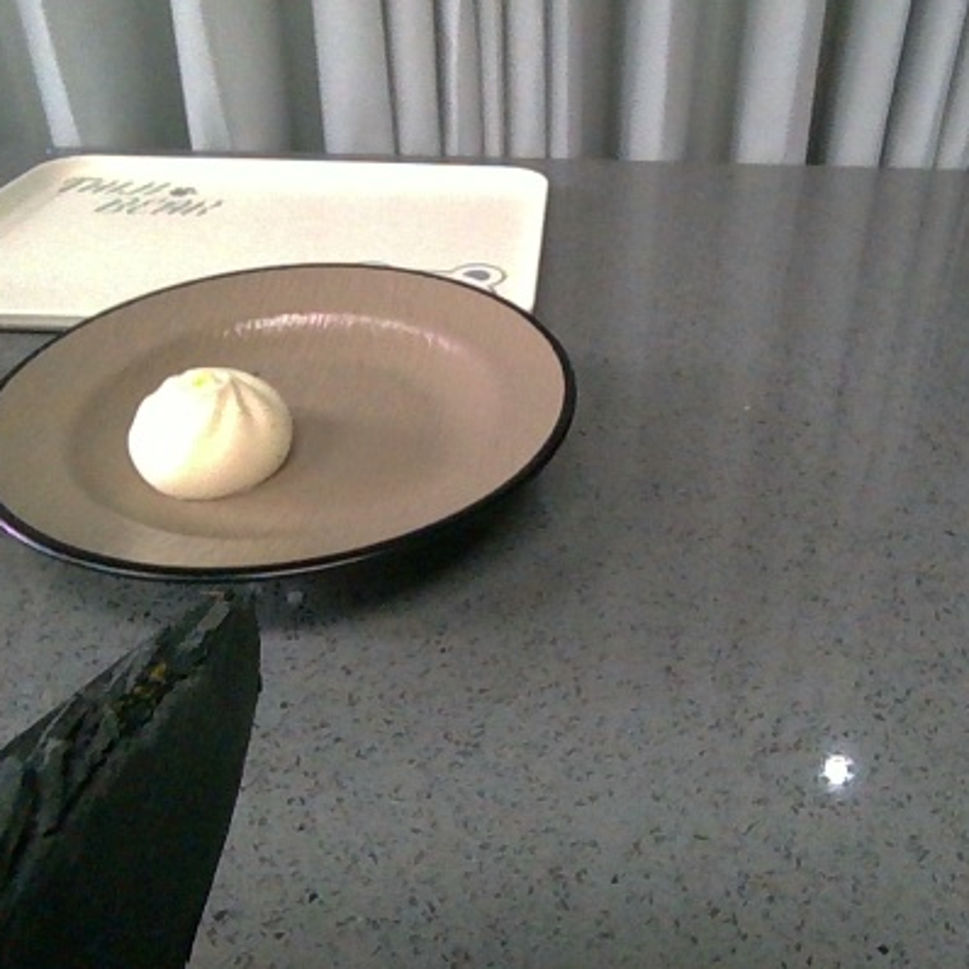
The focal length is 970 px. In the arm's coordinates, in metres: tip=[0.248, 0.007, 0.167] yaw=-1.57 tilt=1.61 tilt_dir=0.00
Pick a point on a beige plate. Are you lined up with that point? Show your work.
Beige plate: pixel (424, 388)
Going straight down, the gripper lands: below the image
Offset right in the image ≈ -0.067 m
Offset up in the image ≈ 0.300 m
Image right, in the arm's axes = (cos(yaw), sin(yaw)) = (cos(-1.57), sin(-1.57)) = (0.001, -1.000)
Image up, in the arm's axes = (-sin(yaw), cos(yaw)) = (1.000, 0.001)
Move = offset right * image right + offset up * image up = -0.067 * (0.001, -1.000) + 0.300 * (1.000, 0.001) = (0.300, 0.067) m
Goal = tip + move = (0.248, 0.007) + (0.300, 0.067) = (0.548, 0.074) m
Distance to move = sqrt(0.300^2 + 0.067^2) = 0.307 m
Lined up (within 0.02 m)? 0.307 >= 0.02, so no
